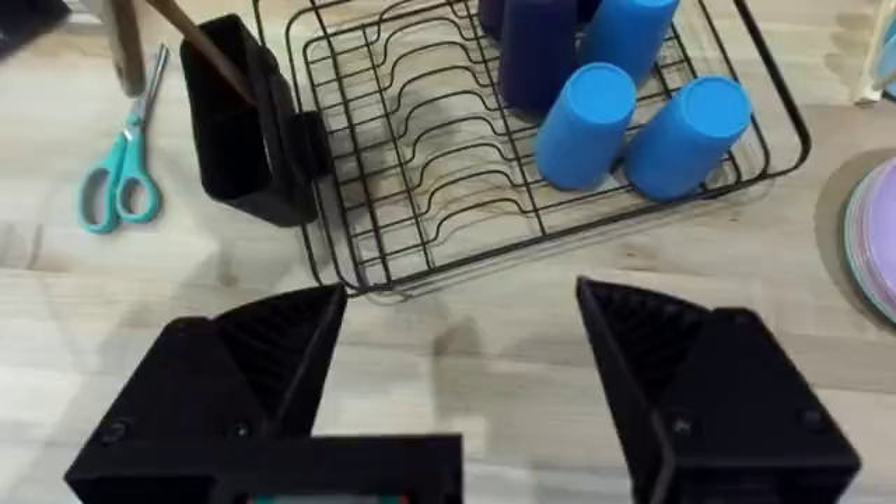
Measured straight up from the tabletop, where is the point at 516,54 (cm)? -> 8.4 cm.
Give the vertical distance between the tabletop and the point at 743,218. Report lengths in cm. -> 0.0 cm.
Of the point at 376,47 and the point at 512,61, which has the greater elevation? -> The point at 512,61.
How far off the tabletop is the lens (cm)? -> 47.2 cm.
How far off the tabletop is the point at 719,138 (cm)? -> 12.2 cm.
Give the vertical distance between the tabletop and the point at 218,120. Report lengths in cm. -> 11.5 cm.
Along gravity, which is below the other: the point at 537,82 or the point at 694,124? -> The point at 537,82.
